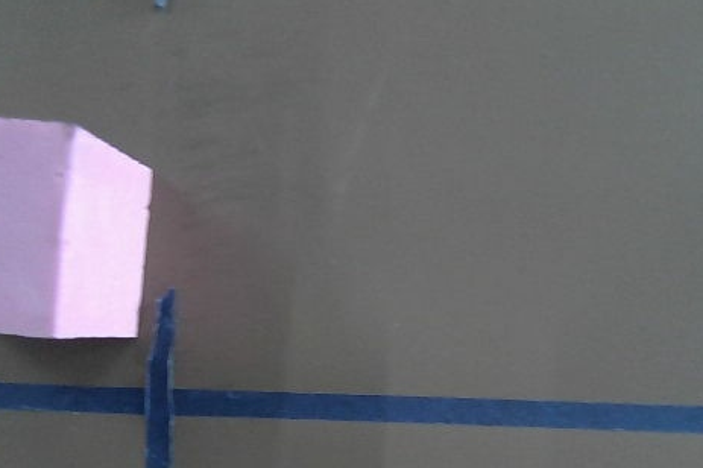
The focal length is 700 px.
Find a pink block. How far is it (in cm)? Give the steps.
Position in the image: (14, 225)
Endpoints: (14, 335), (32, 120)
Size in the image = sqrt((32 - 14)^2 + (335 - 120)^2) = 216 px
Real size ≈ 5.9 cm
Depth = focal length * real size / size in the image = 700 * 5.9 / 216 = 19.1 cm
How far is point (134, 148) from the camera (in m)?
0.253
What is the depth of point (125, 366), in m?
0.254
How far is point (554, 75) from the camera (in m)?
0.253
